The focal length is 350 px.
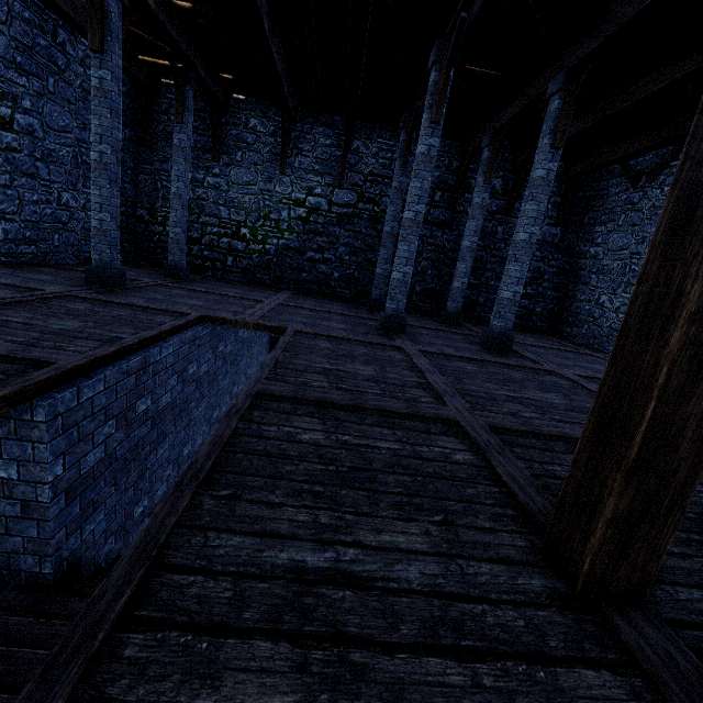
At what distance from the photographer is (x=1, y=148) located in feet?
24.3

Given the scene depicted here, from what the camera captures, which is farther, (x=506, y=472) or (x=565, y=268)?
(x=565, y=268)

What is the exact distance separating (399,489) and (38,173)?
11.1 m

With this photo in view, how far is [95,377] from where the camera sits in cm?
334

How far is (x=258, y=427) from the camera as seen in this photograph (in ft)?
8.80

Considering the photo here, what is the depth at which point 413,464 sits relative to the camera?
2.55m

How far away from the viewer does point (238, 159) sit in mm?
12023

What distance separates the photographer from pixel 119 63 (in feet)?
21.3

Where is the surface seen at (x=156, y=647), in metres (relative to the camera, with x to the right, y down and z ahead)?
(-0.64, 0.98, 1.16)

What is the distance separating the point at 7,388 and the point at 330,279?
425 inches

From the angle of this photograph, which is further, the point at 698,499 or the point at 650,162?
the point at 650,162

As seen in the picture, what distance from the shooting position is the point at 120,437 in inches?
155

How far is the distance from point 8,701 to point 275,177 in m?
13.0

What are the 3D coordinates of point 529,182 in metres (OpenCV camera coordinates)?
(3.70, -3.49, 7.28)

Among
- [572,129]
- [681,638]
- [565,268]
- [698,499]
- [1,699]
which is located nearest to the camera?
[681,638]

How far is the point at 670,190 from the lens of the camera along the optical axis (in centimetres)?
145

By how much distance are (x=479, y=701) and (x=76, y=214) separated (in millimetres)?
12742

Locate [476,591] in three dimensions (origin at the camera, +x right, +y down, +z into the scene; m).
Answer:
(0.56, 1.08, 1.58)

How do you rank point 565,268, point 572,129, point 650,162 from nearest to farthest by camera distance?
point 572,129 < point 650,162 < point 565,268

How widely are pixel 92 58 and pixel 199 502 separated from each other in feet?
27.5

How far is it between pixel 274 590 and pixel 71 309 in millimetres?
5515

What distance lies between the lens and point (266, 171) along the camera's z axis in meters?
12.1
